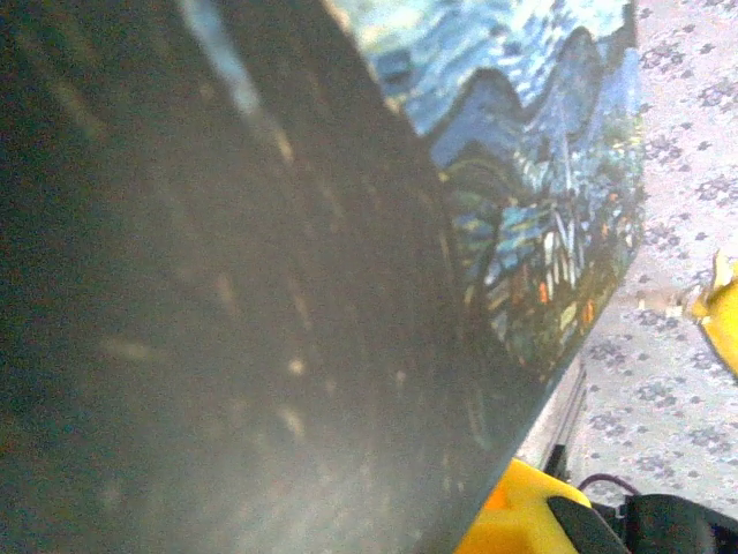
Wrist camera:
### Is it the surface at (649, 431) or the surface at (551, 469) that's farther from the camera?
the surface at (649, 431)

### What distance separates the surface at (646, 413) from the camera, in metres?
0.67 metres

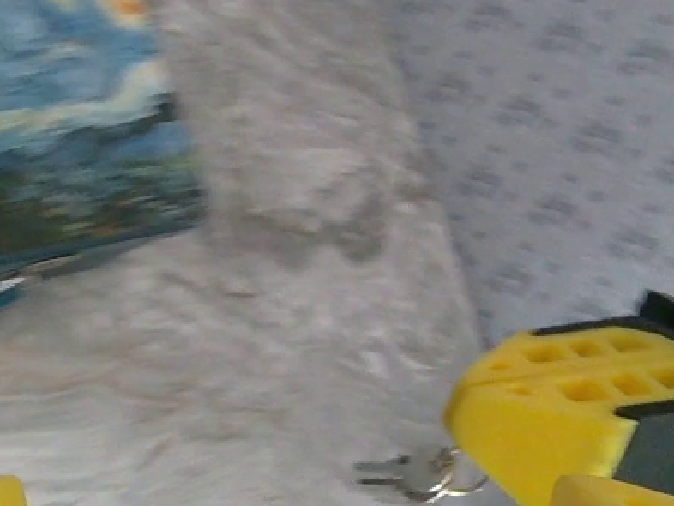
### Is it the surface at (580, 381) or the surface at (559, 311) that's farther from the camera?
the surface at (559, 311)

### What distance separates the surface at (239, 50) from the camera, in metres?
0.51 metres

